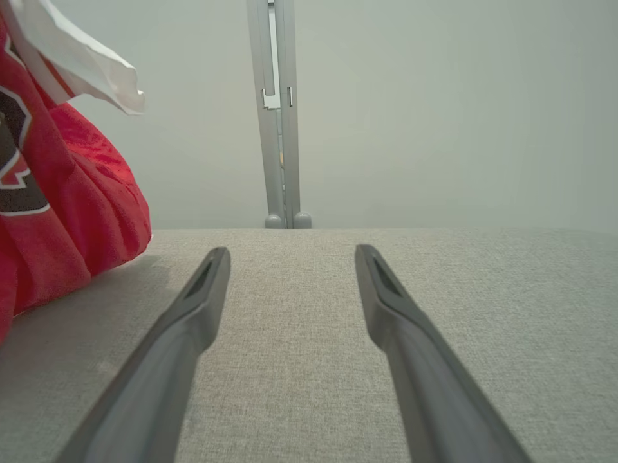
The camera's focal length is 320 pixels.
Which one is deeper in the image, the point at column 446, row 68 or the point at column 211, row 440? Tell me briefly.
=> Farther: the point at column 446, row 68
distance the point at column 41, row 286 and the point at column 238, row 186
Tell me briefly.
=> The distance is about 491 millimeters.
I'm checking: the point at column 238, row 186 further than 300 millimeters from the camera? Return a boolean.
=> true
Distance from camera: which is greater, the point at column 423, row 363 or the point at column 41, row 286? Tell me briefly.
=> The point at column 41, row 286 sits farther back.
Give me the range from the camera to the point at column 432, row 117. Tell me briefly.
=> The depth is 621 millimeters.
